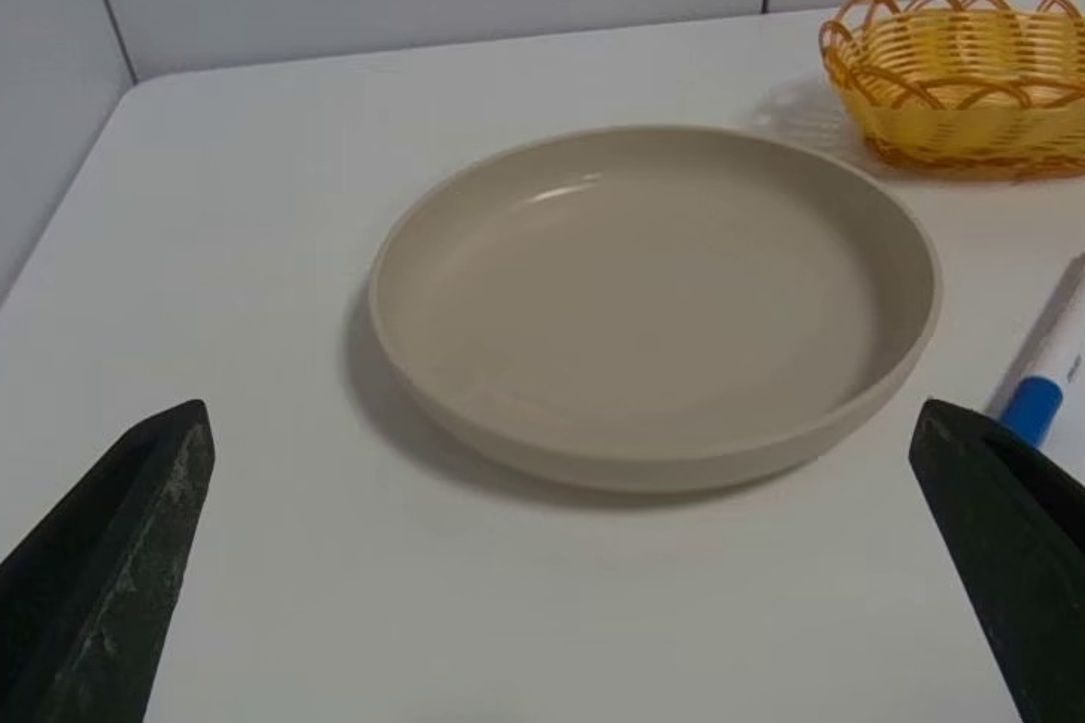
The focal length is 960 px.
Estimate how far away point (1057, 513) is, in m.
0.095
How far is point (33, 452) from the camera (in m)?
0.370
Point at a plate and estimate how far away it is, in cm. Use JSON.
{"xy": [653, 292], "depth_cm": 39.1}
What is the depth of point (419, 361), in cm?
37.0
